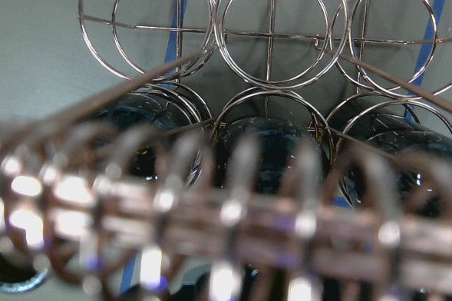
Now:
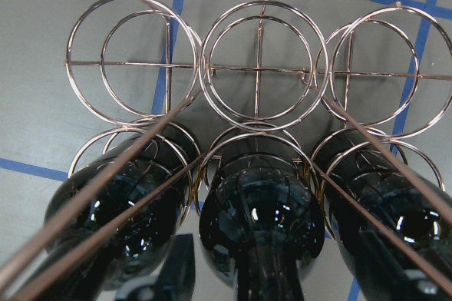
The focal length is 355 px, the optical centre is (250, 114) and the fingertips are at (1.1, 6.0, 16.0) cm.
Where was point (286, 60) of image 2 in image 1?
[299, 26]
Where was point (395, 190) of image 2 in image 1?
[413, 145]
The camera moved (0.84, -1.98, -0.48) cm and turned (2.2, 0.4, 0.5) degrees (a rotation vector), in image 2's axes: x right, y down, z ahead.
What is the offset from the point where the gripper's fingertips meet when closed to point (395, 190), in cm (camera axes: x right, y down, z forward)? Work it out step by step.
In image 1: (413, 145)
Lens distortion: small
Corrected for the turn = (413, 145) rotated by (-2.2, -0.4, -0.5) degrees = (411, 157)
Disparity in y = 157 - 190 = -33 px
Pixels from centre = 157 - 114 = 43 px
Depth = (focal length * move down - pixels from centre * move ahead) / disparity = (355 * (-1.98) - 43 * (-0.48)) / (-33) = (-702.9 - (-20.64)) / (-33) = -682.26 / (-33) = 20.7 cm
Right of the camera = (x - centre x) * depth / focal length = (395 - 250) * 20.7 / 355 = 8.5 cm
Down from the camera = (y - centre y) * depth / focal length = (190 - 114) * 20.7 / 355 = 4.4 cm
Offset = (right, down, depth) - fingertips = (8.5, 4.4, 20.7) - (1.1, 6.0, 16.0) = (7.4, -1.6, 4.7) cm
Between the fingers? no
